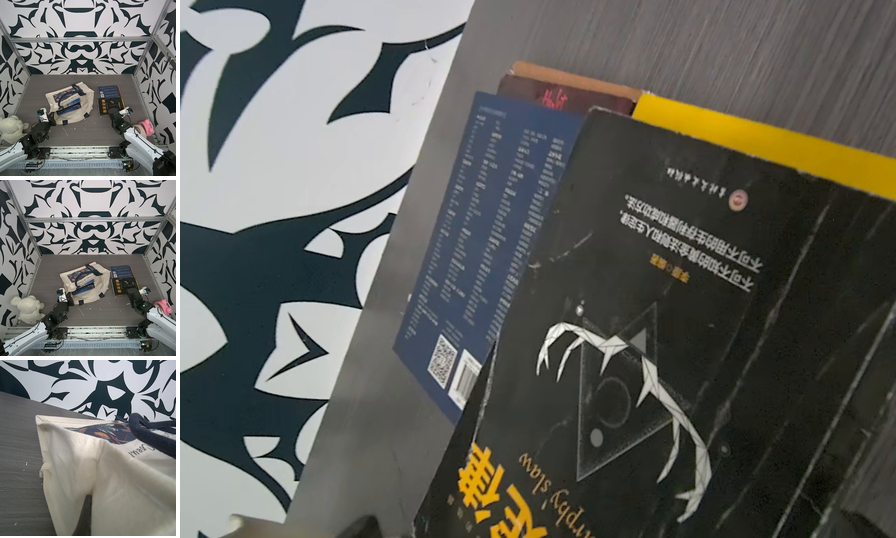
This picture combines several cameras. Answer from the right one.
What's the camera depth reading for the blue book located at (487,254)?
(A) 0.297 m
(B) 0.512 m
A
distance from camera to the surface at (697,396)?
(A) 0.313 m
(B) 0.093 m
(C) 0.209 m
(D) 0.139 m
D
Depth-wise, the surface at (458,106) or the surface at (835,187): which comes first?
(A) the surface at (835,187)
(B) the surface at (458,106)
A
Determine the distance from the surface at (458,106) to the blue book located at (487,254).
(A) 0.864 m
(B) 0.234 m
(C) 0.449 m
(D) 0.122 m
B
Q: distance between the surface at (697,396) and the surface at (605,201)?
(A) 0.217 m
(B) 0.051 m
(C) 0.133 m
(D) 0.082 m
D
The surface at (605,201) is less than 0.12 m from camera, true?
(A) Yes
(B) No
B
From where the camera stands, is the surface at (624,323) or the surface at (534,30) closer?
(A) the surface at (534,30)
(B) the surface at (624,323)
B
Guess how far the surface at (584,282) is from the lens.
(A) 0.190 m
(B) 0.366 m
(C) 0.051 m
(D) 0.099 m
A
